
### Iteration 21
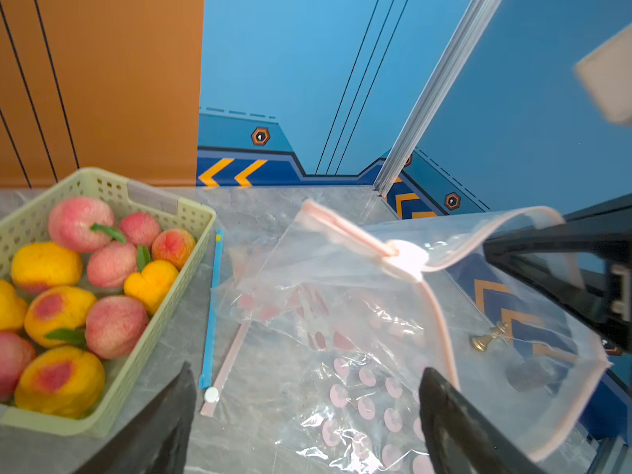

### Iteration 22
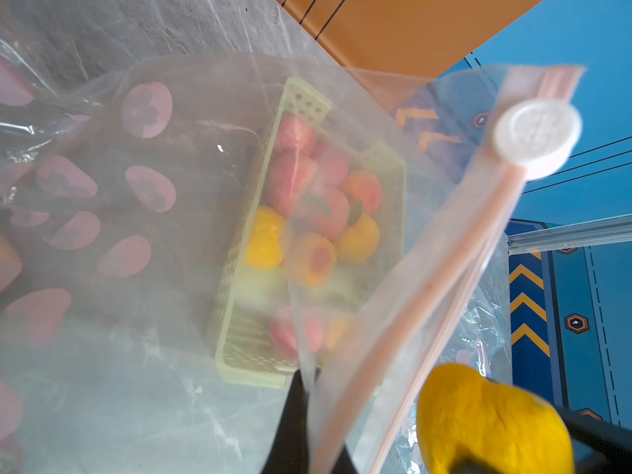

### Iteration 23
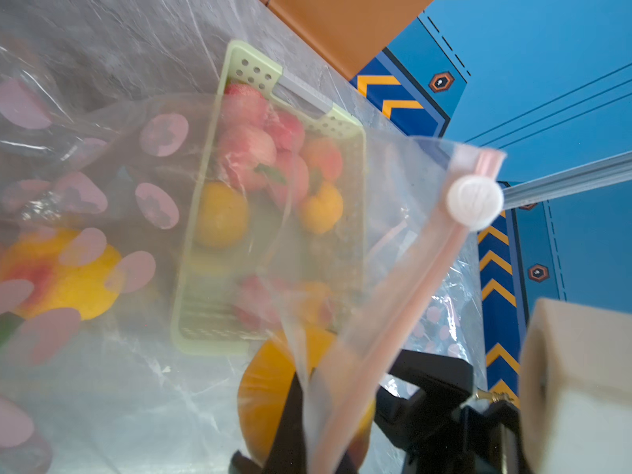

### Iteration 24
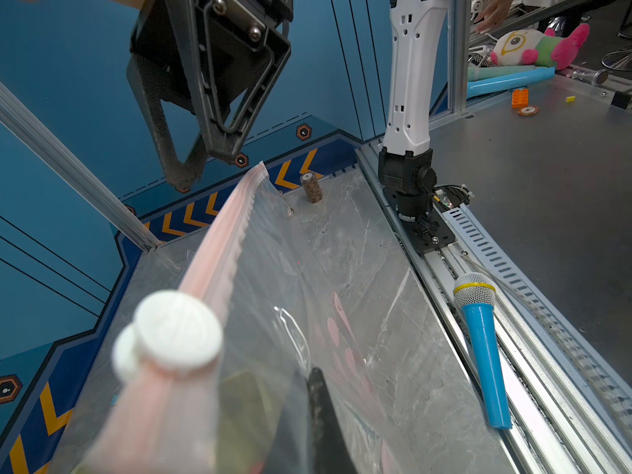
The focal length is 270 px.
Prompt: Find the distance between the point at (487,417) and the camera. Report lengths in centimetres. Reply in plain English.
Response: I'd estimate 31.2cm.

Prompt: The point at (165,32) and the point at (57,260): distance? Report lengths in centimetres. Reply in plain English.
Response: Just about 71.2cm.

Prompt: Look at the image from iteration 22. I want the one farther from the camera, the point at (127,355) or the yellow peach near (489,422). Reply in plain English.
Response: Probably the point at (127,355).

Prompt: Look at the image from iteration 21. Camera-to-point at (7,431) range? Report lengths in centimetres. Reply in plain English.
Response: 25.2cm, roughly.

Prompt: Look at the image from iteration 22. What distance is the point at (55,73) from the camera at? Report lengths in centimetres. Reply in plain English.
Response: 23.6cm from the camera.

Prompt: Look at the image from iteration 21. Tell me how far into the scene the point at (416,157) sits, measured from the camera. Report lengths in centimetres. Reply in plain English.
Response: Its depth is about 81.2cm.

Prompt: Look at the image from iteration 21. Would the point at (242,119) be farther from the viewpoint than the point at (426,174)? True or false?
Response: False.

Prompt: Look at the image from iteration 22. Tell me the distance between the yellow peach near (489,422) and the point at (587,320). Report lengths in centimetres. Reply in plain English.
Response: Around 79.4cm.

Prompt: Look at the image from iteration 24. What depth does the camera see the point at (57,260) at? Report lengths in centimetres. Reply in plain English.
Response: Roughly 61.1cm.

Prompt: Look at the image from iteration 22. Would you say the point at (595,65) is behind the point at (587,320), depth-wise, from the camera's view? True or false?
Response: False.

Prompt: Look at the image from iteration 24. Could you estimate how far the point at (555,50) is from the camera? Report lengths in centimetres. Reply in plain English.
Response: 67.1cm, roughly.

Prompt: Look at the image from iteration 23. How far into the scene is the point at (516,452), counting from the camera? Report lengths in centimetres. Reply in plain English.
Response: Its depth is about 11.5cm.

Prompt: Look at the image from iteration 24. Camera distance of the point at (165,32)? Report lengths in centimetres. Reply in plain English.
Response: It's roughly 15.3cm from the lens.

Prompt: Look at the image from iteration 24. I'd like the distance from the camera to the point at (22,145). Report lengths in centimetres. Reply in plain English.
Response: The camera is 61.1cm from the point at (22,145).

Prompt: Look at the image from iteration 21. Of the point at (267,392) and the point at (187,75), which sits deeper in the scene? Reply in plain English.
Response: The point at (187,75) is further.

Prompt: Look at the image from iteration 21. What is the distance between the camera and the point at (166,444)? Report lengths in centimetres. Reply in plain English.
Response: It's 7.7cm away.

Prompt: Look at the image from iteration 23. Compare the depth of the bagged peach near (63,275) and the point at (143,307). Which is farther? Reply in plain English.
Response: The point at (143,307) is further away.

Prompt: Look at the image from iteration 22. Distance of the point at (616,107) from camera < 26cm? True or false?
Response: False.

